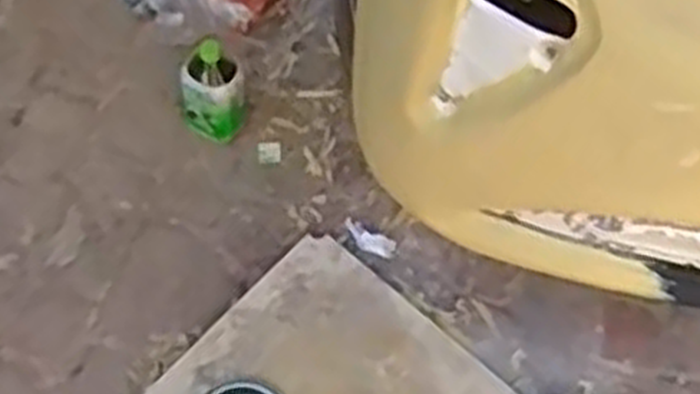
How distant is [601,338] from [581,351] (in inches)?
1.49

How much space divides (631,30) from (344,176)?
2.462 ft

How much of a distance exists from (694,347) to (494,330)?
0.980ft

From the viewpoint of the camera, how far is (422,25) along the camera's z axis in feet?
3.588

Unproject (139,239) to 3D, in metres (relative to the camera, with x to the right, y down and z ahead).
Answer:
(-0.324, 0.066, 1.607)

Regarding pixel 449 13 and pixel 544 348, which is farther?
pixel 544 348

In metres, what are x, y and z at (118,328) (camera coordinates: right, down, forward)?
(-0.343, 0.195, 1.544)

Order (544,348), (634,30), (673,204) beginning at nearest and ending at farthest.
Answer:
(634,30) → (673,204) → (544,348)

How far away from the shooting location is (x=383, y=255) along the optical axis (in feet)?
5.295

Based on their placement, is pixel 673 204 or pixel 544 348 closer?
pixel 673 204

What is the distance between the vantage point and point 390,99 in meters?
1.215

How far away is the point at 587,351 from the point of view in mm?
1567

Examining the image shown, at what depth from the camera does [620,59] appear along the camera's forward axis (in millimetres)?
995

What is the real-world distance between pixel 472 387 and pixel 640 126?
0.598 metres

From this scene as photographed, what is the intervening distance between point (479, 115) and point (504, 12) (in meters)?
0.133

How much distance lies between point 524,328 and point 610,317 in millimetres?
131

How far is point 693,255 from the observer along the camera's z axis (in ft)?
4.059

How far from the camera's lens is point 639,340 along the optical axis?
5.188 feet

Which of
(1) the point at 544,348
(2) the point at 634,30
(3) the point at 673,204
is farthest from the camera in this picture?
(1) the point at 544,348

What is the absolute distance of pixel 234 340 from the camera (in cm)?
152.5

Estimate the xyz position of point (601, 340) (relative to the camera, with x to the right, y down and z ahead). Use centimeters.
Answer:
(37.4, 21.3, 157.6)

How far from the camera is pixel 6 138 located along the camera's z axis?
1.643 meters
